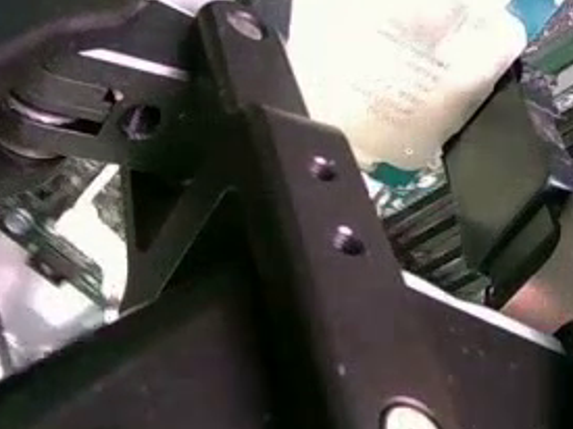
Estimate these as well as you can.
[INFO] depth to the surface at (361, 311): 7 cm.
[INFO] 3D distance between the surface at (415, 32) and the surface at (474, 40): 1 cm.
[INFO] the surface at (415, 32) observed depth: 14 cm.
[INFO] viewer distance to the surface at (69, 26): 9 cm.
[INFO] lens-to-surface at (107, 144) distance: 11 cm.
